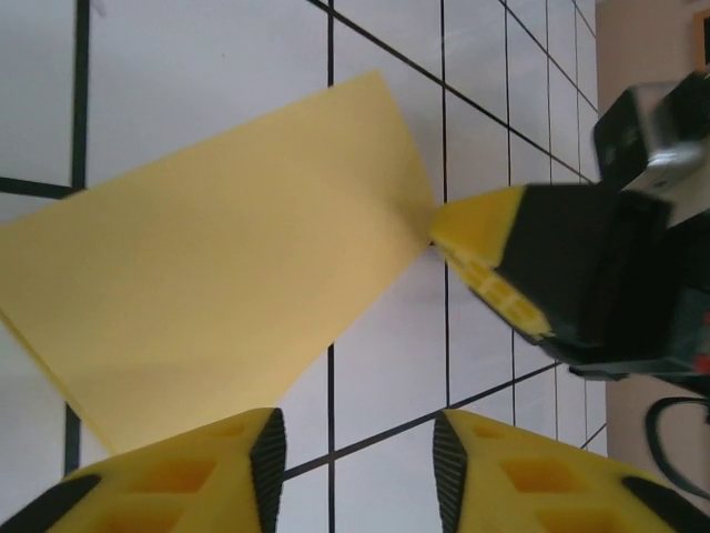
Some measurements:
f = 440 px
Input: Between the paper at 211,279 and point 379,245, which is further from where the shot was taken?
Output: point 379,245
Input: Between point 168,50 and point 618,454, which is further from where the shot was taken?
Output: point 618,454
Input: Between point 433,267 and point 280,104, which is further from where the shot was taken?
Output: point 433,267
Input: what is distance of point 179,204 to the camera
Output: 0.143 metres
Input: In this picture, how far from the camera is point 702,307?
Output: 0.130 metres
